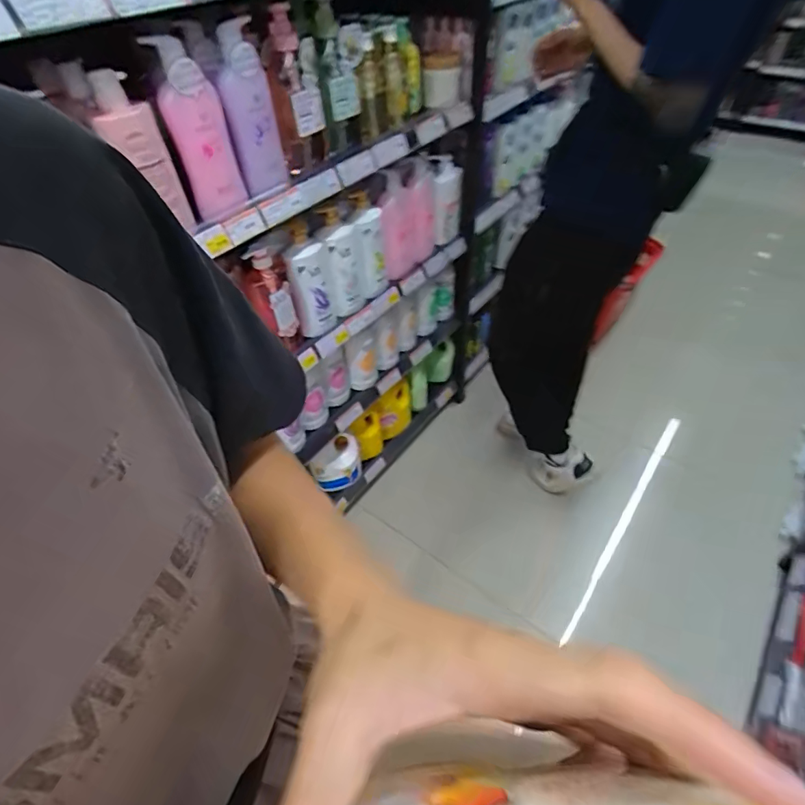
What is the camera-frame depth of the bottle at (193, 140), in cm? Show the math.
Edges: (166, 34), (227, 218)
Actual size across the line of sight: about 28.6 cm
Size in pixels = sqrt((227 - 166)^2 + (218 - 34)^2) = 194 px
Focal length: about 470 px
Depth = focal length * actual size / size in pixels = 470 * 28.6 / 194 = 69.3 cm
